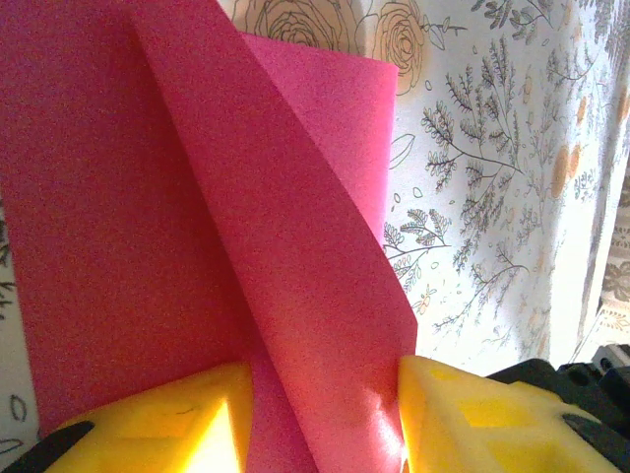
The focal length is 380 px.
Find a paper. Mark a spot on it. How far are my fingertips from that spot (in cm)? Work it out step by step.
Where the fingertips would meet: pixel (325, 377), depth ≈ 9.4 cm
Paper: pixel (136, 301), depth ≈ 7.2 cm
Ahead = object depth − fingertip depth = 7.2 − 9.4 = -2.2 cm
Right of the fingertips ≈ -3.6 cm
Down from the fingertips ≈ -2.2 cm
Straight-line distance = √(ahead² + right² + down²) = √((-2.2)² + (-3.6)² + (-2.2)²) = 4.8 cm
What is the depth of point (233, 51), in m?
0.069
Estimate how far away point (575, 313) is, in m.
0.449
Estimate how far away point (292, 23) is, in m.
0.087
